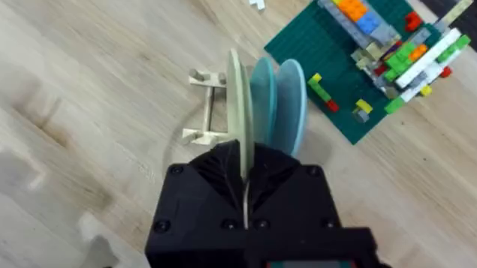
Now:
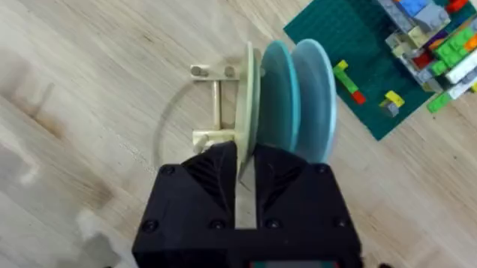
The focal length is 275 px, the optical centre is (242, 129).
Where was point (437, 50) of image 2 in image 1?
[388, 61]
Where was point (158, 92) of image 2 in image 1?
[154, 104]
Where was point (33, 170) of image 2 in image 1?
[39, 177]
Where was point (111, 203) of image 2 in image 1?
[110, 207]
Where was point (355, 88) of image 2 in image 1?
[329, 98]
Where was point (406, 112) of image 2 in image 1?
[376, 118]
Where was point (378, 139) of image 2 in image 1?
[353, 143]
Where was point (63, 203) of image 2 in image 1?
[65, 207]
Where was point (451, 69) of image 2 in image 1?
[399, 76]
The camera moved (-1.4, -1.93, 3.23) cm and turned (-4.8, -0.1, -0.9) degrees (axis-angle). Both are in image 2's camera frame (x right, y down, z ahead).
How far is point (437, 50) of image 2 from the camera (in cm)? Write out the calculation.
In image 1: (388, 61)
Lens distortion: small
Without the rotation = (388, 61) rotated by (4.8, 0.1, 0.9) degrees = (393, 38)
Parallax in x = 393 - 437 = -44 px
Pixels from centre = 393 - 242 = 151 px
Depth = (focal length * move right - pixels from centre * move ahead) / parallax = (275 * (-1.4) - 151 * 3.23) / (-44) = (-385 - 487.73) / (-44) = -872.73 / (-44) = 19.8 cm
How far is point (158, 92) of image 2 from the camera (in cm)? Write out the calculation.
In image 1: (154, 104)
Lens distortion: small
Without the rotation = (154, 104) rotated by (4.8, 0.1, 0.9) degrees = (154, 79)
Parallax in y = 79 - 92 = -13 px
Pixels from centre = 79 - 129 = -50 px
Depth = (focal length * move down - pixels from centre * move ahead) / parallax = (275 * (-1.93) - (-50) * 3.23) / (-13) = (-530.75 - (-161.5)) / (-13) = -369.25 / (-13) = 28.4 cm
